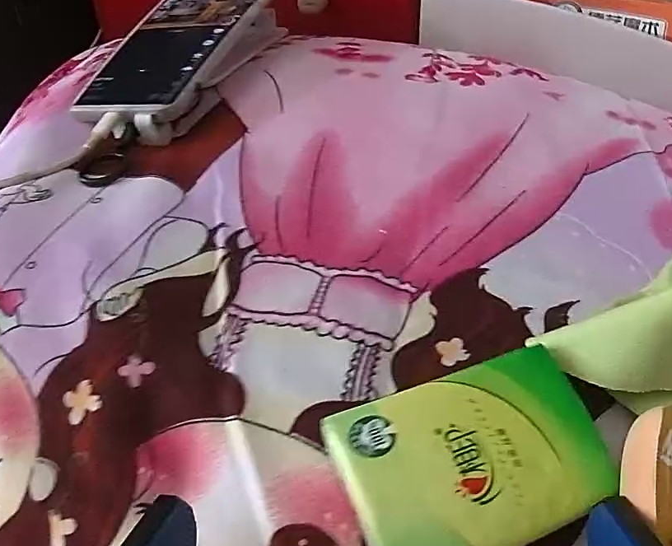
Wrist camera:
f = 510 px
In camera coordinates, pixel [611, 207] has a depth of 0.194 m.
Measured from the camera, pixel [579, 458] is 0.104 m away.
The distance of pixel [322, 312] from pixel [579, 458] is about 0.091 m.
